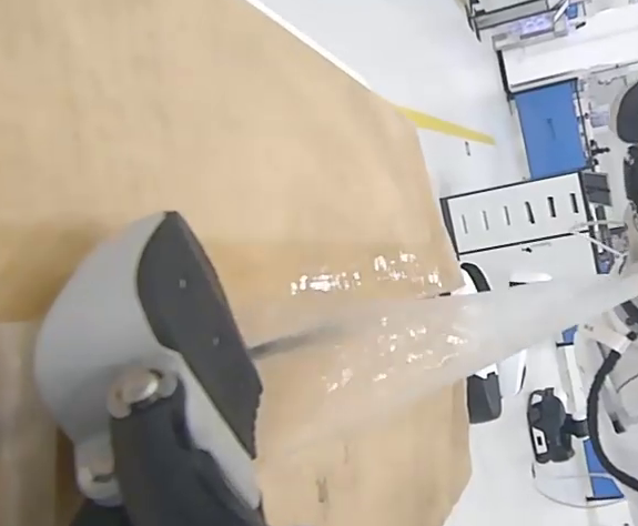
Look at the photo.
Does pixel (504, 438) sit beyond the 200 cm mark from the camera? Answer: Yes.
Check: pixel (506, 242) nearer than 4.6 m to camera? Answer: Yes.
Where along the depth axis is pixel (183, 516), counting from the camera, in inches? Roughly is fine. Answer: Roughly 3 in.
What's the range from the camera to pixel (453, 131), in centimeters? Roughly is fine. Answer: Looks like 375 cm.
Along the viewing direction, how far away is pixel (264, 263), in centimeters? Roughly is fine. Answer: The depth is 18 cm.
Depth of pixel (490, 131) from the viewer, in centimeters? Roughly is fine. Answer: 493 cm.
